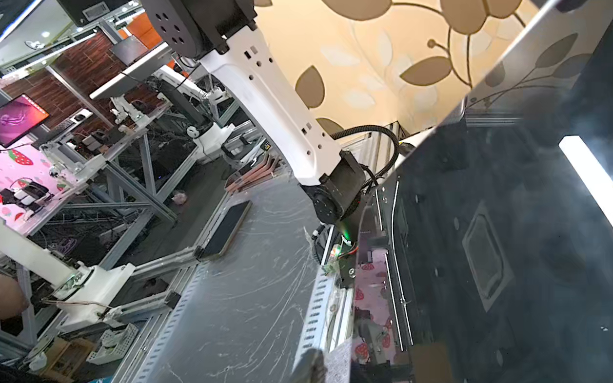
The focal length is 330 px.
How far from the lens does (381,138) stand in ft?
2.41

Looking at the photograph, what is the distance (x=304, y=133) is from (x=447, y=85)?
1.335 feet

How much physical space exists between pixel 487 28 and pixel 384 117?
28.2 centimetres

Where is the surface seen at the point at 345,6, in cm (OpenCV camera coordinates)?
(7.9, -34.3, 63.4)

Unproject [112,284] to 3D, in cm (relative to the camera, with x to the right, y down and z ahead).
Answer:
(-48.1, 22.4, 99.0)

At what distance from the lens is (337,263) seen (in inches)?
20.94

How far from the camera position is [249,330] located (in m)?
0.58

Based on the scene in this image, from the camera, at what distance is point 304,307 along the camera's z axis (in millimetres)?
537

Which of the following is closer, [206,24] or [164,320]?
[206,24]

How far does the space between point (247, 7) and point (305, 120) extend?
0.14 metres

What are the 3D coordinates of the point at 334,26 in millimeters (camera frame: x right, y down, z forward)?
(61, -318, 664)

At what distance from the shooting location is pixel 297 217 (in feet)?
2.39

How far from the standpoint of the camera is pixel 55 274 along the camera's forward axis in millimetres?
951

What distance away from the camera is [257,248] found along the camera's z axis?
74.6cm

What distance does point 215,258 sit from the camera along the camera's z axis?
0.83 meters

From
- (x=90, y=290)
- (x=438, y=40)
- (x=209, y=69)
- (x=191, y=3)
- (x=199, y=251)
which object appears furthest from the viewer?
(x=90, y=290)

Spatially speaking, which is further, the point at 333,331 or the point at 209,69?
the point at 333,331

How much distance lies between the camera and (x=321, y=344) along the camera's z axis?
46.6 centimetres

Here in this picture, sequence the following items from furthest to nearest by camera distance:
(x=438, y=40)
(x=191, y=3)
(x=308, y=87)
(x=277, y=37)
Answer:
(x=308, y=87) > (x=277, y=37) > (x=438, y=40) > (x=191, y=3)

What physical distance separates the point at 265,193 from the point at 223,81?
524 mm

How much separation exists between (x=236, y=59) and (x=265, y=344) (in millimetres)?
389

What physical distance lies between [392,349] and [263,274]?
0.60 meters

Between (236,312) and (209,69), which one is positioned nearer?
(209,69)
